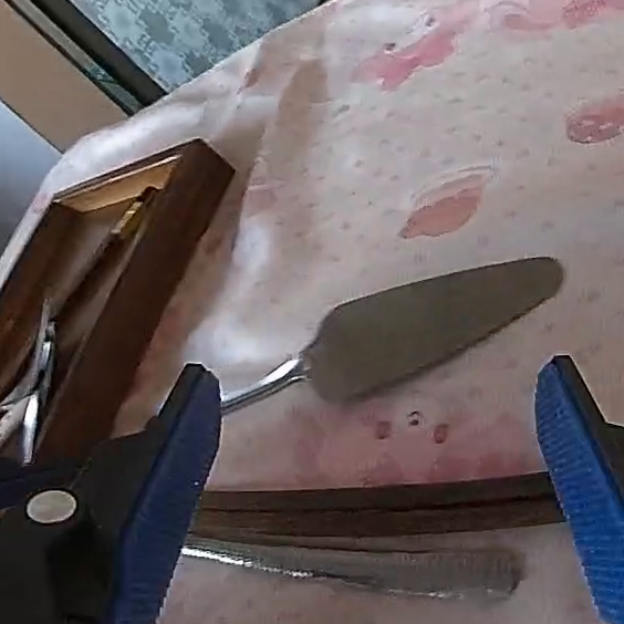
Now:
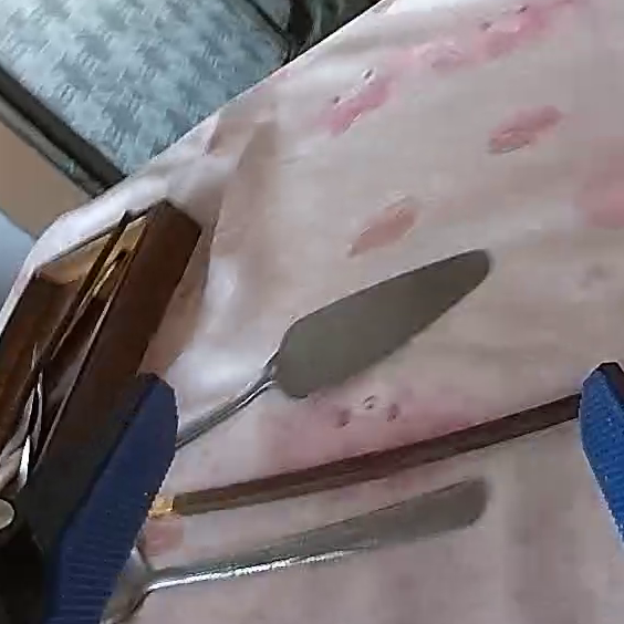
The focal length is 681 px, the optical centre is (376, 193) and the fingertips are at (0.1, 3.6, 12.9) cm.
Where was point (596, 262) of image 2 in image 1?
out of view
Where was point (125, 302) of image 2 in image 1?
[148, 247]
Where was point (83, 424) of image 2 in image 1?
[100, 383]
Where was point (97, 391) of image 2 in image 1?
[115, 344]
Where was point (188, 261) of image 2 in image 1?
[217, 209]
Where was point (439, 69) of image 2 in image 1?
[510, 29]
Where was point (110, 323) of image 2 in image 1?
[131, 269]
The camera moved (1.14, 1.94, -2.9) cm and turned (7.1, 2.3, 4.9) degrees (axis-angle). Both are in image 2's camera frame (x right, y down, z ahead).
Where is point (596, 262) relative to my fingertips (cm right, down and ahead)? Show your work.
In image 1: out of view, so can't triangulate
Depth ≈ 18.0 cm
Right of the camera ≈ 6.1 cm
Down from the camera ≈ 1.9 cm
Offset = (right, down, depth) - fingertips = (6.1, 1.9, 18.0) - (0.1, 3.6, 12.9) = (6.0, -1.7, 5.1) cm
Between the fingers? no
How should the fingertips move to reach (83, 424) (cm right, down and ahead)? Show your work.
In image 1: (100, 383)
Lens distortion: large, but it mostly cancels out here
Without the rotation = (100, 383) rotated by (-7.1, -2.3, -4.9) degrees = (76, 508)
Disparity in y = 508 - 424 = 84 px
Pixels from centre = 508 - 193 = 315 px
Depth = (focal length × move down - pixels from centre × move ahead) / disparity = (681 × 1.94 - 315 × (-2.9)) / 84 = (1321.14 - (-913.5)) / 84 = 2234.64 / 84 = 26.6 cm
Right of the camera ≈ -12.8 cm
Down from the camera ≈ 10.0 cm
Offset = (right, down, depth) - fingertips = (-12.8, 10.0, 26.6) - (0.1, 3.6, 12.9) = (-12.9, 6.4, 13.7) cm
Between the fingers? no
